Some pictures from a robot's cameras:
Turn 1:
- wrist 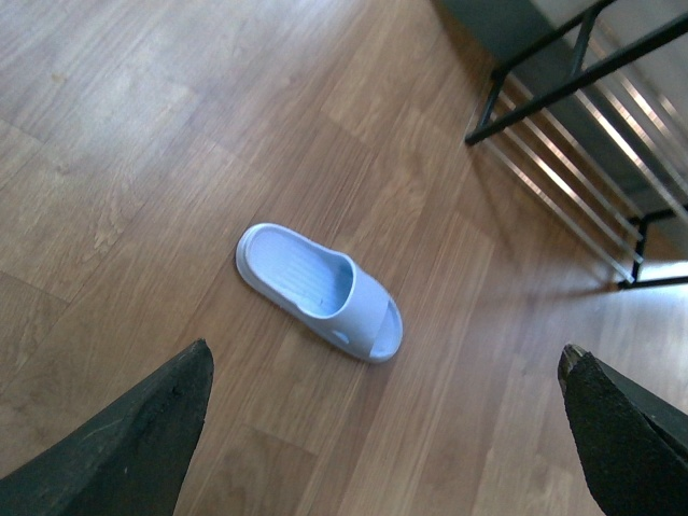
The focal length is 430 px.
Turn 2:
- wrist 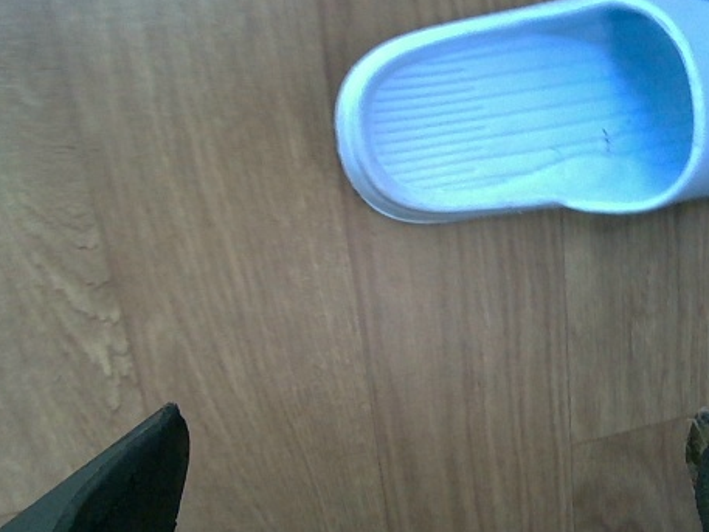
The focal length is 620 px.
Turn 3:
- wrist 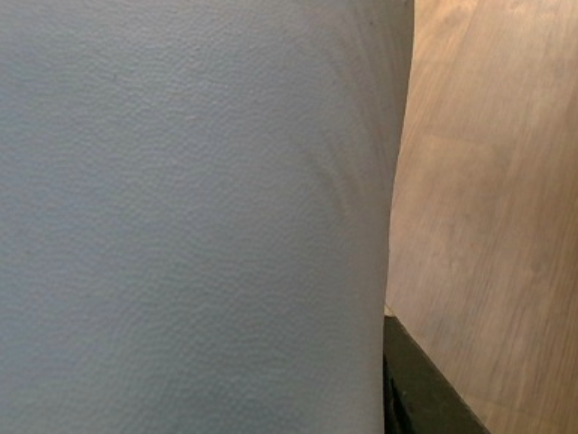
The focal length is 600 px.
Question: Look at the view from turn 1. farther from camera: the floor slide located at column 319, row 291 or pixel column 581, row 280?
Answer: pixel column 581, row 280

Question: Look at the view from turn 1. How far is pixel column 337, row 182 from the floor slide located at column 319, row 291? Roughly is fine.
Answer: 158 mm

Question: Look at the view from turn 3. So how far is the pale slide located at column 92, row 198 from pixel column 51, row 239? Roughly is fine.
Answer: 6 mm

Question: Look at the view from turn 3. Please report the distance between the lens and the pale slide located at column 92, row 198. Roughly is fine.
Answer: 62 mm

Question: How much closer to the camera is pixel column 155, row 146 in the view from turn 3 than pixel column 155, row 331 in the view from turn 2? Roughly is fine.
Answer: 226 mm

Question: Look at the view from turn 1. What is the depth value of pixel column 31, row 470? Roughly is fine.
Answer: 61 mm

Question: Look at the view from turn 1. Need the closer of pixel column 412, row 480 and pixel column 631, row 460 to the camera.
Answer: pixel column 631, row 460

